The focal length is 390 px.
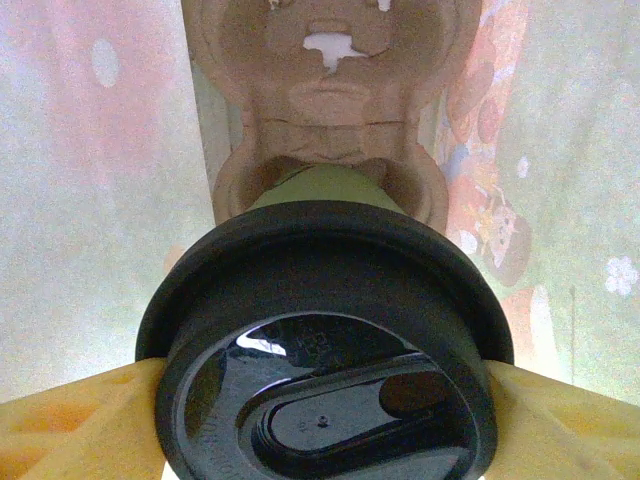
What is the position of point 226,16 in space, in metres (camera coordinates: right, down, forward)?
(-0.034, -0.082, 0.143)

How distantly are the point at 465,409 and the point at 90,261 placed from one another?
0.093 m

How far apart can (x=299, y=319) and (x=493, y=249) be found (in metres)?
0.096

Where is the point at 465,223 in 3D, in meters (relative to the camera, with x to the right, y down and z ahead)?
(0.060, -0.007, 0.160)

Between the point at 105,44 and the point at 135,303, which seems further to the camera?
the point at 135,303

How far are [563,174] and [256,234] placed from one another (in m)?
0.083

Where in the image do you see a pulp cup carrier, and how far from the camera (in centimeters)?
(330,90), 15.9 centimeters

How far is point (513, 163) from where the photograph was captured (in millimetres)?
125

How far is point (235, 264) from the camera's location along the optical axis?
78mm

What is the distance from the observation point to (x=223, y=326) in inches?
2.68

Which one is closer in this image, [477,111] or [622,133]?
[622,133]

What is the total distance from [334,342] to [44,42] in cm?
8.3

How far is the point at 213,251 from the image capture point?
77 mm

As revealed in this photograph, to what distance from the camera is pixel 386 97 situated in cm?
16.1

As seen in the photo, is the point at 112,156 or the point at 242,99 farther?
the point at 242,99

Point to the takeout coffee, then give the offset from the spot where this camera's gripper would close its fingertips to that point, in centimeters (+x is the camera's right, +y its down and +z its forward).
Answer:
(330, 260), offset (0.1, -3.0, -2.1)

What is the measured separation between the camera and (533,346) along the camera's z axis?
11.6 centimetres

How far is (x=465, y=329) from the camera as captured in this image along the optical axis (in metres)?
0.080

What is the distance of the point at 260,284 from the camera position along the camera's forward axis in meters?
0.070
